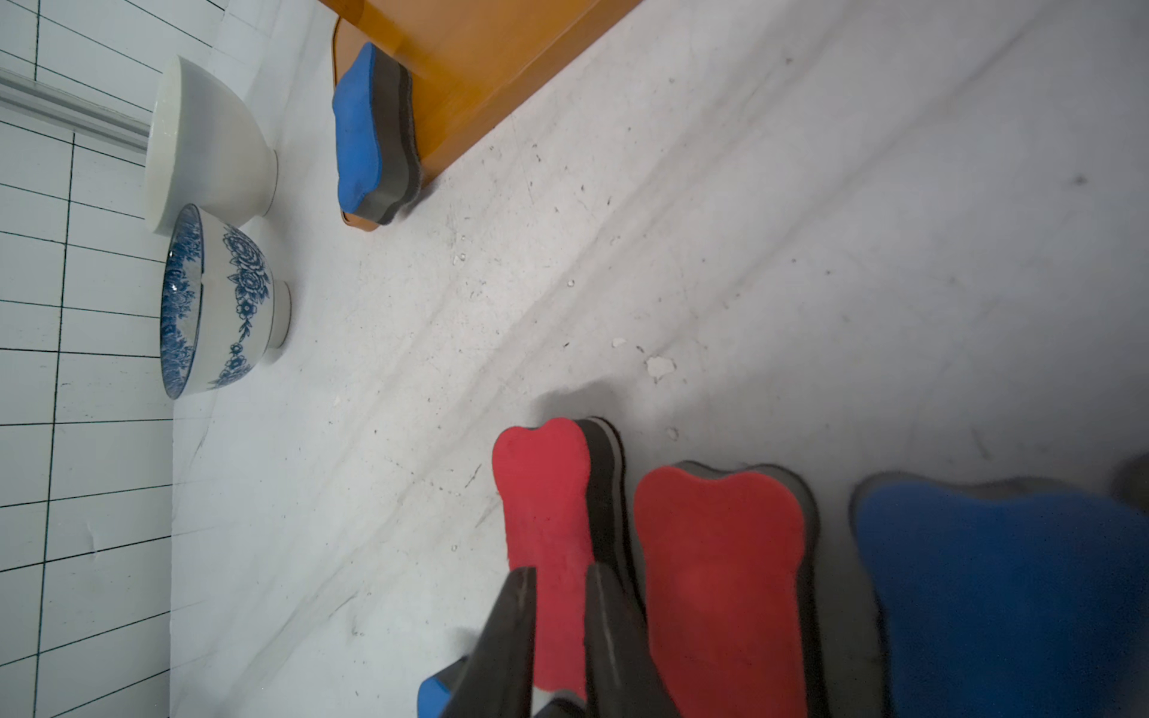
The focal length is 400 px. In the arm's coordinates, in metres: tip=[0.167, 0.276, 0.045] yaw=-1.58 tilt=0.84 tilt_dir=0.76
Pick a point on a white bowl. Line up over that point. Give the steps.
White bowl: at (225, 305)
Spot straight below the gripper: (578, 579)
Offset right in the picture ≈ -0.241 m
Offset up in the picture ≈ 0.095 m
Picture right, in the arm's axes = (cos(yaw), sin(yaw)) = (cos(-1.58), sin(-1.58)) = (-0.009, -1.000)
Picture up, in the arm's axes = (-sin(yaw), cos(yaw)) = (1.000, -0.009)
Move = offset right × picture right + offset up × picture up = -0.241 × (-0.009, -1.000) + 0.095 × (1.000, -0.009) = (0.097, 0.240) m
Goal = tip + move = (0.167, 0.276) + (0.097, 0.240) = (0.264, 0.516) m
Distance to move = √(0.097² + 0.240²) = 0.259 m
Already lined up (within 0.02 m)? 0.259 ≥ 0.02, so no
